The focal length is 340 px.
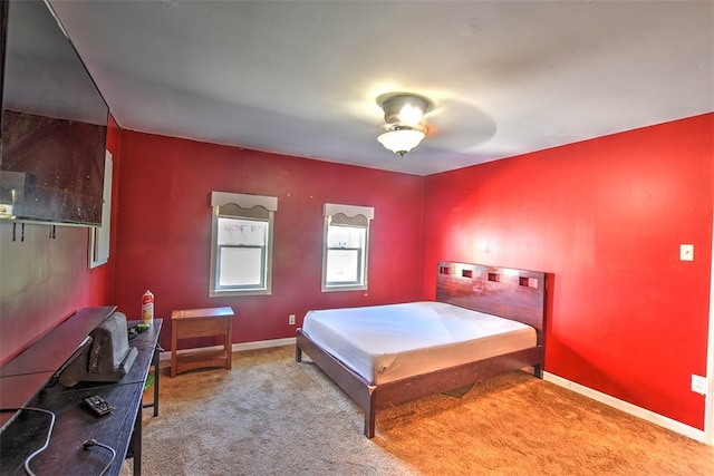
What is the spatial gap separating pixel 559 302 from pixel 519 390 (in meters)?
0.95

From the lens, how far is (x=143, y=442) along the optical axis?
7.07 ft

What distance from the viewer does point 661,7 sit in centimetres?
139

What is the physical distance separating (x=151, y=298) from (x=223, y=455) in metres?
1.29

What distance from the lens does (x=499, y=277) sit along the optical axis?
3.84 metres

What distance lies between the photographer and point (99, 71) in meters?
2.07

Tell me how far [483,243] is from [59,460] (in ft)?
13.3

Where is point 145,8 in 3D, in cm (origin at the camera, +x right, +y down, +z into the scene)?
(-93, -102, 148)

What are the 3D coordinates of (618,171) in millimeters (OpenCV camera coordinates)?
(2266, -580, 2910)

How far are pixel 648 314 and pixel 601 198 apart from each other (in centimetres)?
103

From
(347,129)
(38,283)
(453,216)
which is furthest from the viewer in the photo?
(453,216)

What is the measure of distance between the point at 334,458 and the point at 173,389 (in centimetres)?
166

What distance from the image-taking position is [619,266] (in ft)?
9.48

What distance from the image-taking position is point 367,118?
2771 millimetres

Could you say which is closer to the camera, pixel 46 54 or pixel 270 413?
pixel 46 54

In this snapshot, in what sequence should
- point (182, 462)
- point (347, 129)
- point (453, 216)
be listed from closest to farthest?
point (182, 462), point (347, 129), point (453, 216)

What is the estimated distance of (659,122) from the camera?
8.64ft

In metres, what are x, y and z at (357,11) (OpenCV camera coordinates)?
(0.00, -0.98, 1.46)

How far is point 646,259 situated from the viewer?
2.72 metres

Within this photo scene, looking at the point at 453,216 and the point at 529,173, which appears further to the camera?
the point at 453,216

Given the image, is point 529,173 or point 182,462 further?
point 529,173

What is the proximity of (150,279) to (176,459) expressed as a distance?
2.02 meters

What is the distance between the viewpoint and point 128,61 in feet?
6.41
